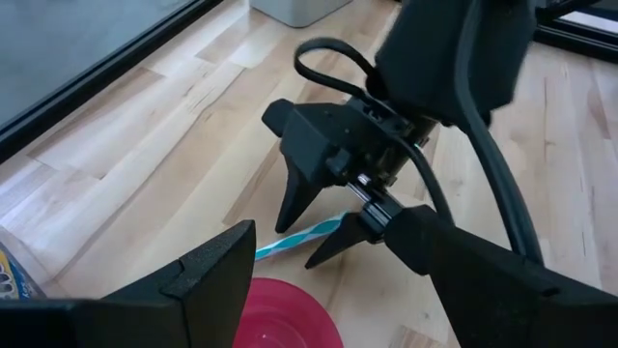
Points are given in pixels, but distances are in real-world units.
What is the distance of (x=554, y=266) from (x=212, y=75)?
447 millimetres

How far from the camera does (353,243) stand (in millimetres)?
244

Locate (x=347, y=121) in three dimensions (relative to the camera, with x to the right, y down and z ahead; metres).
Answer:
(0.023, -0.036, 0.203)

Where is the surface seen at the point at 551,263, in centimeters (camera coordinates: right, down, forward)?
(23.4, 8.4, 30.1)

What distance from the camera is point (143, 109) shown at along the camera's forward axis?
1.221ft

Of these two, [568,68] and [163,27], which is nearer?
[163,27]

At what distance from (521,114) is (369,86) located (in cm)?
33.6

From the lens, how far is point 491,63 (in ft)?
0.460

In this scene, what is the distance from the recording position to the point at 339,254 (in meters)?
0.288

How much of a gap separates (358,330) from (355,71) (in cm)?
34.7

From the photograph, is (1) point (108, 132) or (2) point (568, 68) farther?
(2) point (568, 68)

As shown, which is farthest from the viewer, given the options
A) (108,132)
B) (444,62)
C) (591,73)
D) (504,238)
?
(591,73)

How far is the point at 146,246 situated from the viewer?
275mm

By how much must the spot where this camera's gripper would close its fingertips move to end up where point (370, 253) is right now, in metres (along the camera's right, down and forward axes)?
(0.044, 0.052, 0.181)

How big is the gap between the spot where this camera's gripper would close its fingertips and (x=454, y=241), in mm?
38

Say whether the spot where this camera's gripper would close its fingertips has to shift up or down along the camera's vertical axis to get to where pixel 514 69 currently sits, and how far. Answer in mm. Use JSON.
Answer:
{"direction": "up", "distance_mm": 68}

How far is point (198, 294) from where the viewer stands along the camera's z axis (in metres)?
0.065

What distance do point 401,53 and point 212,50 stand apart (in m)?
0.380

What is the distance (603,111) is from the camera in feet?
1.487

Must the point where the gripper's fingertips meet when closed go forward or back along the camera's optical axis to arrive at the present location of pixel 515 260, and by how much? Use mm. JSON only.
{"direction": "back", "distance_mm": 37}

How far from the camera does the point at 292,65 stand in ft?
1.476

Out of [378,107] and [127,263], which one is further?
[127,263]

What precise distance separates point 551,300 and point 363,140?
142 mm

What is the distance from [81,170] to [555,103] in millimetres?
616

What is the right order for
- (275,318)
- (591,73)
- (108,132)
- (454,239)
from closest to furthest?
(454,239) < (275,318) < (108,132) < (591,73)

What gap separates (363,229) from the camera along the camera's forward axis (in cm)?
22.4

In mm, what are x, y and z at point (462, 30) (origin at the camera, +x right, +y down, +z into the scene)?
(66, -64, 136)
